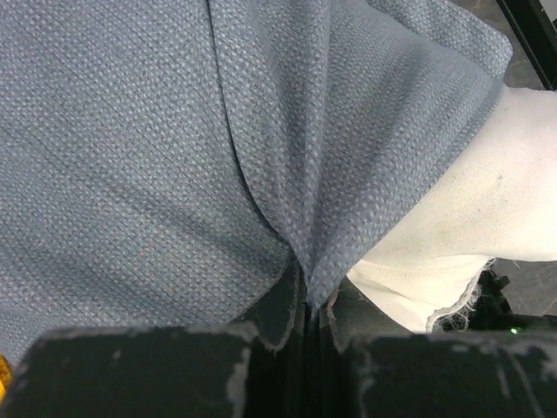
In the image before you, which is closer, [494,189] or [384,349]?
[384,349]

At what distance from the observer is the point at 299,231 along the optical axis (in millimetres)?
117

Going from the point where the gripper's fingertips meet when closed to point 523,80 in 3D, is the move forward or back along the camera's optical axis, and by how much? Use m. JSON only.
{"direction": "forward", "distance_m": 0.297}

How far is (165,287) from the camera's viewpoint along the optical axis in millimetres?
122

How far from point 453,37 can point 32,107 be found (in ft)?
0.557

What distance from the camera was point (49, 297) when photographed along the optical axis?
0.396ft

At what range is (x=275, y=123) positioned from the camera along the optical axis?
0.395 ft

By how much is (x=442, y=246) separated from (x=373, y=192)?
0.056 meters

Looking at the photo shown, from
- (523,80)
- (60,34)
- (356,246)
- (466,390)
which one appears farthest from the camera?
(523,80)

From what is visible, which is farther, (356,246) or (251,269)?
(251,269)

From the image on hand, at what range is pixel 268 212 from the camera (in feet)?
0.400

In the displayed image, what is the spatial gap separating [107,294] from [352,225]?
0.258ft

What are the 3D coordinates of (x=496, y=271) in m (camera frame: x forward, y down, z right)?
(0.456, 0.080, 0.281)

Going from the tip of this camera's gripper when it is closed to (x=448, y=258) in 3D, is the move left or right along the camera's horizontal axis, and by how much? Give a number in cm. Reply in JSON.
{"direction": "right", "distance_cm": 5.6}

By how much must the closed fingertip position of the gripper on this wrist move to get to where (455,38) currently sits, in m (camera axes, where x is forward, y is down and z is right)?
(0.018, -0.098, 0.068)

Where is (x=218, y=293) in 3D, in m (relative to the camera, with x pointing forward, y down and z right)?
(0.123, 0.027, -0.019)

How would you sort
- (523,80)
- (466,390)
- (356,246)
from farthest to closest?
(523,80)
(356,246)
(466,390)

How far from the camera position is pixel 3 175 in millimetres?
125

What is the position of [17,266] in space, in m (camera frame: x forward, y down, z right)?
(0.121, 0.017, -0.078)

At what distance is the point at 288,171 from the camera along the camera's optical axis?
11.9cm

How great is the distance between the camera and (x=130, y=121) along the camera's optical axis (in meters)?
0.123

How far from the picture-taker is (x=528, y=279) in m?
0.461

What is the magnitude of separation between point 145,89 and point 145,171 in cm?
2.6

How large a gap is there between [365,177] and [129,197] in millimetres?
73

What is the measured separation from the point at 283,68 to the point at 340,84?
2.1 cm

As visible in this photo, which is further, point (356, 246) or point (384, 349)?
point (356, 246)

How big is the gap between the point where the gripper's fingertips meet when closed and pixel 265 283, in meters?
0.030
